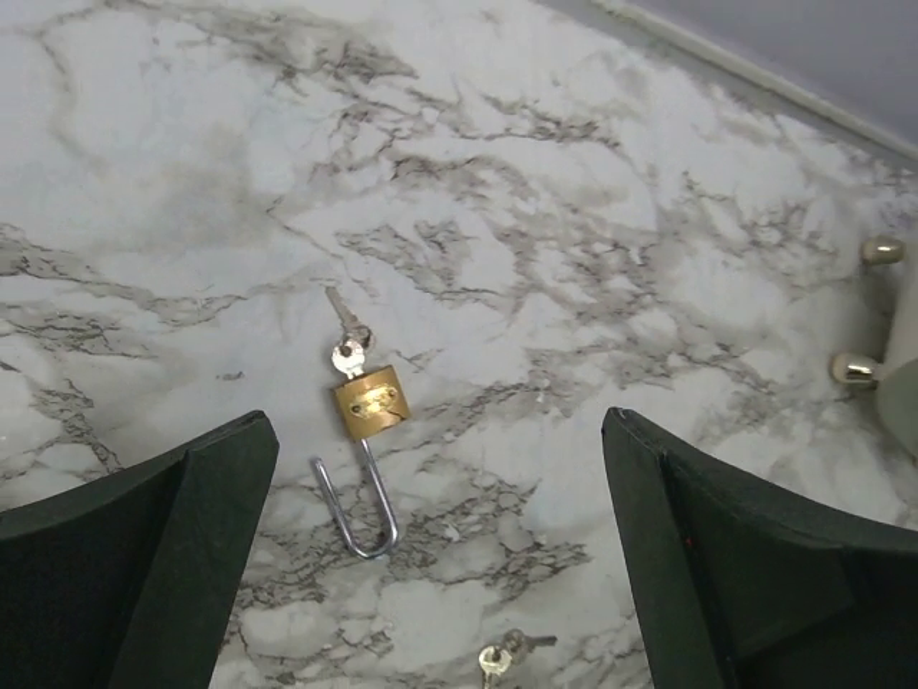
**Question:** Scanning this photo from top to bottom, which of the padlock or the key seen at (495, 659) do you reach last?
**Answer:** The key

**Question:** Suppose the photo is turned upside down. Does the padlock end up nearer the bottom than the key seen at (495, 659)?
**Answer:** Yes

